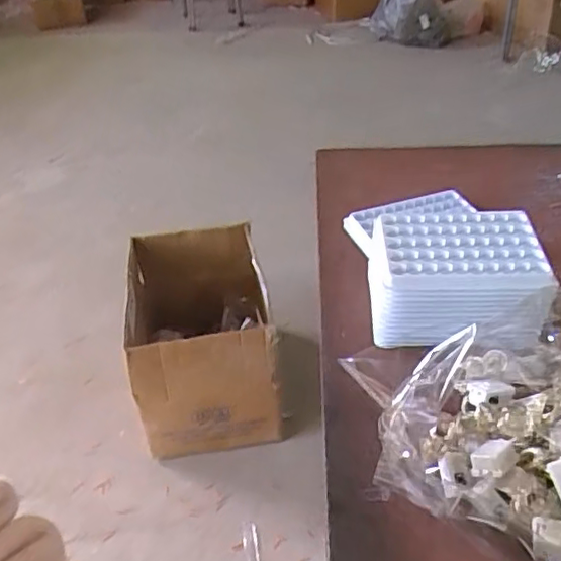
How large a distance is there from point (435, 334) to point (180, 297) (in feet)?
3.555

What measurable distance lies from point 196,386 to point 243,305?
0.179 m

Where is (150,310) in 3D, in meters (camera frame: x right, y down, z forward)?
(-0.324, 0.076, 1.555)

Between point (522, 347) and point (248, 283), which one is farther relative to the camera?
point (248, 283)

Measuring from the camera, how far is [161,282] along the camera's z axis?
1489 millimetres

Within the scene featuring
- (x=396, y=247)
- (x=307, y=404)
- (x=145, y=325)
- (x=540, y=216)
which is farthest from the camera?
(x=145, y=325)

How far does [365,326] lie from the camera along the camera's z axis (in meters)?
0.506

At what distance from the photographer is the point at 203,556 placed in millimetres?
1124

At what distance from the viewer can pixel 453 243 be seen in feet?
1.624

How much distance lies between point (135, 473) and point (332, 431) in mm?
919

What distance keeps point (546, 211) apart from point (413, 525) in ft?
1.305

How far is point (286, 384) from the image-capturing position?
1.359 metres

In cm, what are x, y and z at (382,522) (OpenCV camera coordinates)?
(6.3, 14.8, 37.5)

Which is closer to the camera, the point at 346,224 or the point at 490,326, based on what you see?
the point at 490,326

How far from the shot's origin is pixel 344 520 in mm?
381

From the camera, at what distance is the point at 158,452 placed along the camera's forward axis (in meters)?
1.264

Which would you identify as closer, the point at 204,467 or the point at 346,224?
the point at 346,224

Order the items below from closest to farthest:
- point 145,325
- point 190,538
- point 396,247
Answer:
1. point 396,247
2. point 190,538
3. point 145,325

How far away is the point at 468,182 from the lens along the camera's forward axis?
0.764 meters

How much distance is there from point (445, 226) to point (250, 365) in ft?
2.333

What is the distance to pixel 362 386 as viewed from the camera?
0.456 metres

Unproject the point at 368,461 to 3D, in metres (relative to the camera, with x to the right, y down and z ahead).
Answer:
(0.059, 0.121, 0.409)

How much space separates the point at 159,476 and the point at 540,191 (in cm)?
91.7
